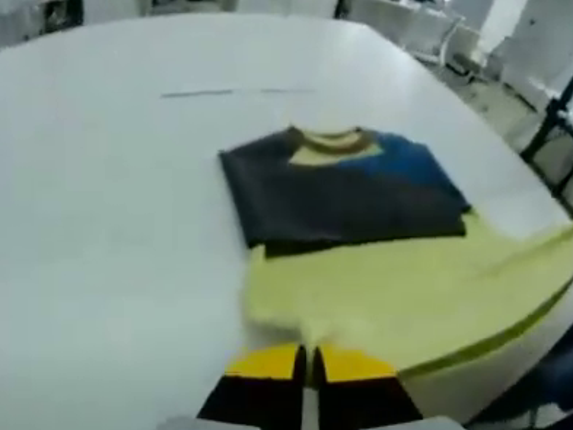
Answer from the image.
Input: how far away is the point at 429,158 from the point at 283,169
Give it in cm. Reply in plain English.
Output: The distance is about 24.5 centimeters.
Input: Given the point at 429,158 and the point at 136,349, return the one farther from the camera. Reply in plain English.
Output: The point at 429,158, it's more distant.
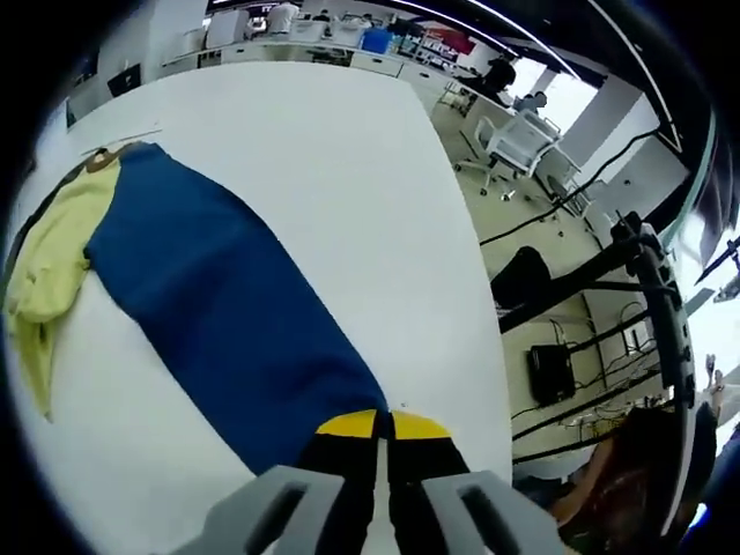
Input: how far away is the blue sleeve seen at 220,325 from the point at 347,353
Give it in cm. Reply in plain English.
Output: The distance is about 7.5 centimeters.
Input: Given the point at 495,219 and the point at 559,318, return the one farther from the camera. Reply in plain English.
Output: The point at 495,219, it's more distant.
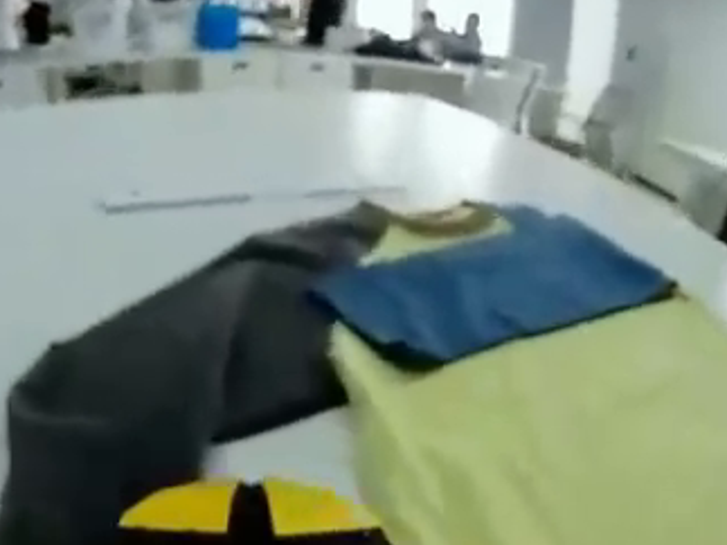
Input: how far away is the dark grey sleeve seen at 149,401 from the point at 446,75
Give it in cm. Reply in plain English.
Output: The distance is about 284.2 centimeters.
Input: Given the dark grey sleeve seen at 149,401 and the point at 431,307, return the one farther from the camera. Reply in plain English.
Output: The point at 431,307, it's more distant.
